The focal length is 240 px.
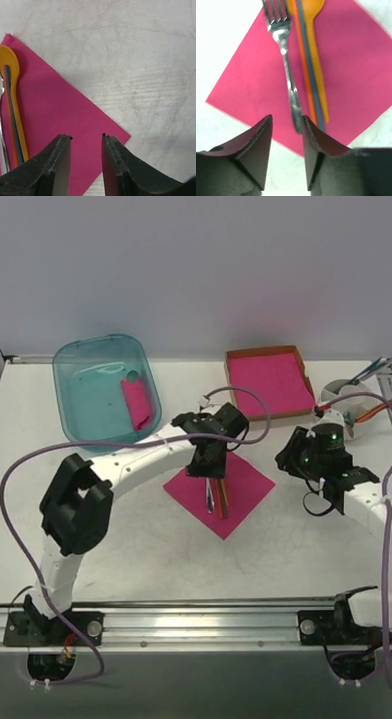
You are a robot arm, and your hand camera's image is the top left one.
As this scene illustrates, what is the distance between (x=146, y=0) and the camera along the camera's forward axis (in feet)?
0.803

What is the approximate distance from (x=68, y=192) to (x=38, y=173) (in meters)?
0.200

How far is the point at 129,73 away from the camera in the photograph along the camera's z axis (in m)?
0.247

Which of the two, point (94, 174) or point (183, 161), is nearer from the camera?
point (183, 161)

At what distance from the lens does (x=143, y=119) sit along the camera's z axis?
0.240 m

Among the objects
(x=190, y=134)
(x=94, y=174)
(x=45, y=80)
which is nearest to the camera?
(x=190, y=134)

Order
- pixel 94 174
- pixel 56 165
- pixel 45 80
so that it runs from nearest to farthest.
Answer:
pixel 56 165
pixel 94 174
pixel 45 80

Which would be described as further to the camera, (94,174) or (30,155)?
(30,155)

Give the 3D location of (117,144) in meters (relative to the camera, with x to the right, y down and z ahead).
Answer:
(0.010, 0.024, 0.120)

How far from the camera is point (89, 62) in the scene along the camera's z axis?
264 millimetres

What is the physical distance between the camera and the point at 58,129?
0.273m

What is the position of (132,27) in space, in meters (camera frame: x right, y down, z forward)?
(0.035, -0.072, 0.249)

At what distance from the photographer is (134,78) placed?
9.65 inches

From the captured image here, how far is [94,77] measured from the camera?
0.856ft

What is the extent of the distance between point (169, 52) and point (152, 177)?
0.178m

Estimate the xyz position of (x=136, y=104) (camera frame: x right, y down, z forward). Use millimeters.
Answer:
(39, 7, 243)

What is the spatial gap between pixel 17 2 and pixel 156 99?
0.214 metres

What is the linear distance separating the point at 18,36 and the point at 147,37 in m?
0.163

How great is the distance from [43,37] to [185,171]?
0.701ft

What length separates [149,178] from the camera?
0.257 ft

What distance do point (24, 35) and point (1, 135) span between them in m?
0.131

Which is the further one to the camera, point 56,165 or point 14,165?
point 14,165

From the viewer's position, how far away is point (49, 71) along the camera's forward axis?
0.281m
